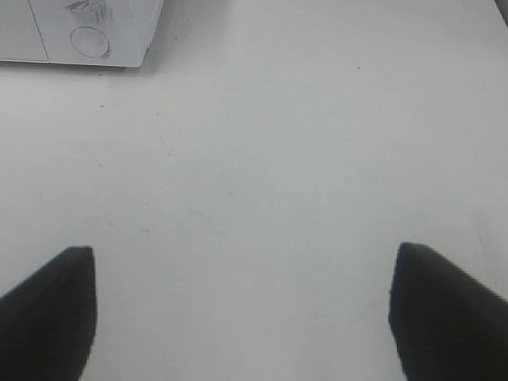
Edge to edge, the round button at (90, 41) spans 36 millimeters.
